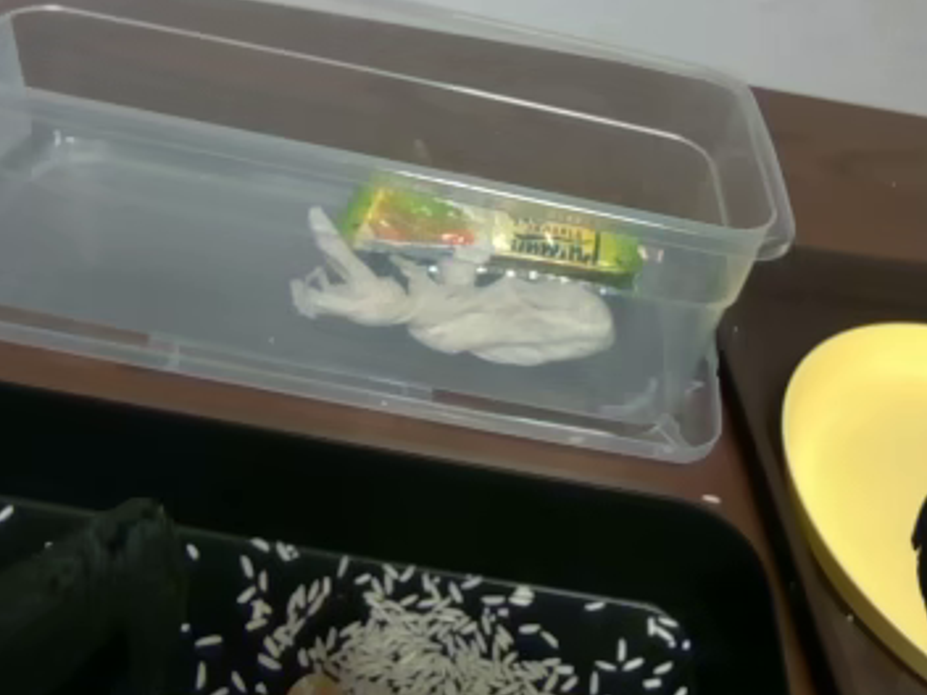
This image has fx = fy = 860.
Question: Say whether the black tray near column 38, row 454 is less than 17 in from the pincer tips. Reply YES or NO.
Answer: YES

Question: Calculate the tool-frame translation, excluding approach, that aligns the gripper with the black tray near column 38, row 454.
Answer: 5.7 in left, 3.6 in down

